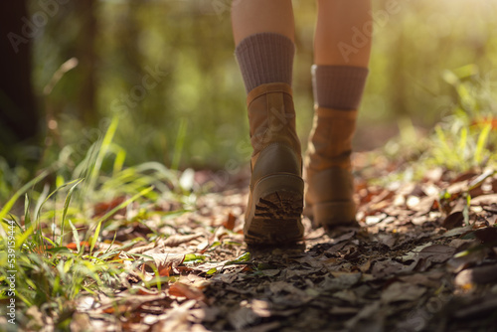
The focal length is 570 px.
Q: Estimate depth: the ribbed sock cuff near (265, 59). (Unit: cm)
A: 90.1 cm
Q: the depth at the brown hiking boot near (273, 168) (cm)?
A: 86.6 cm
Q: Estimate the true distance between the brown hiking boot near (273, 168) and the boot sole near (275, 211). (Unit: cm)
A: 6.8 cm
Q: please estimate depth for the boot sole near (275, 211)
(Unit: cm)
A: 87.9 cm
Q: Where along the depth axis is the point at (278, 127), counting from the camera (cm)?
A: 90.3 cm
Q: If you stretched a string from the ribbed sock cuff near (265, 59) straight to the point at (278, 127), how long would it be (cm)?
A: 11.1 cm
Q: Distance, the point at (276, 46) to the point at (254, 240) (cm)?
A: 31.6 cm
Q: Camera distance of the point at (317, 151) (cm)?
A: 104.7 cm
